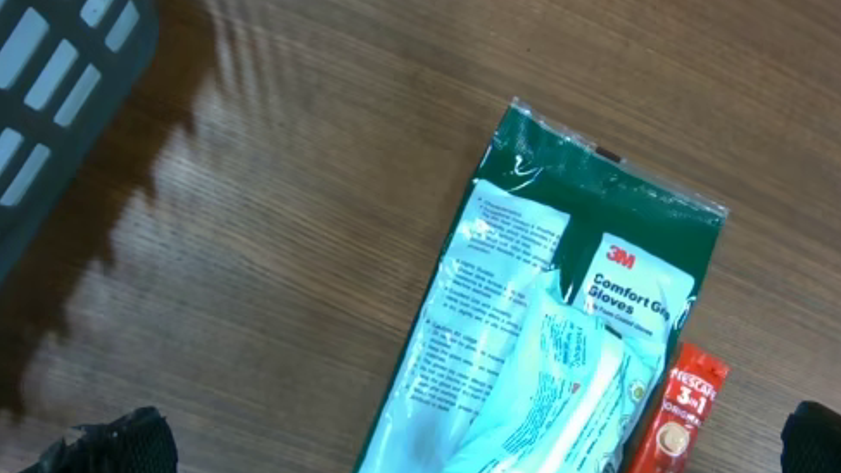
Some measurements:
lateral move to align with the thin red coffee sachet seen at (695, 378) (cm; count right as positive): 11.1
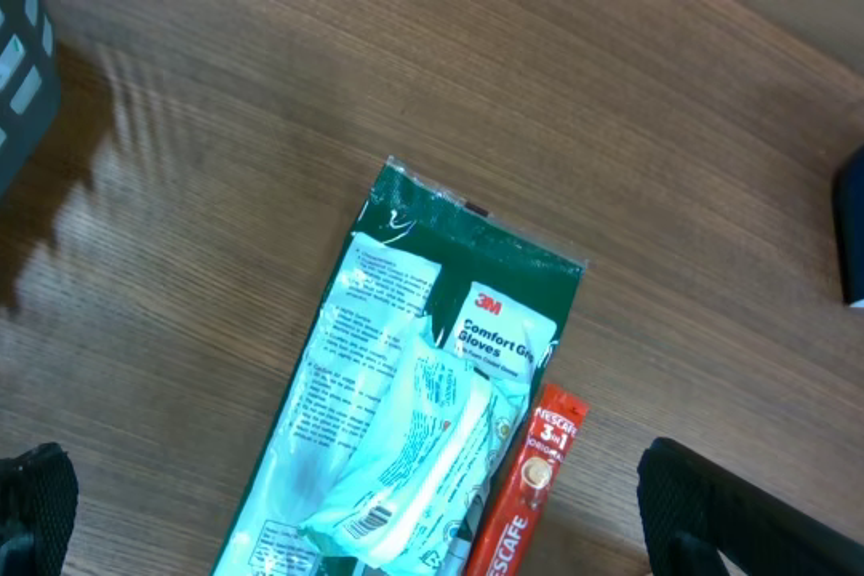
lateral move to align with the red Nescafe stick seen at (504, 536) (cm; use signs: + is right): 7.5
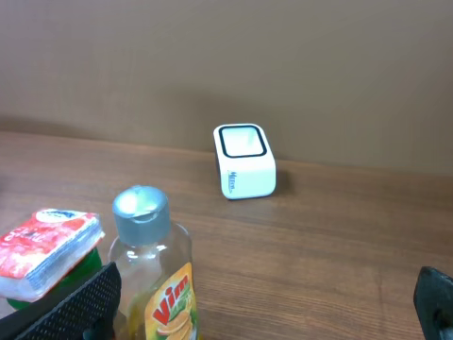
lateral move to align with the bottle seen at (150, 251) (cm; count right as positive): -7.2
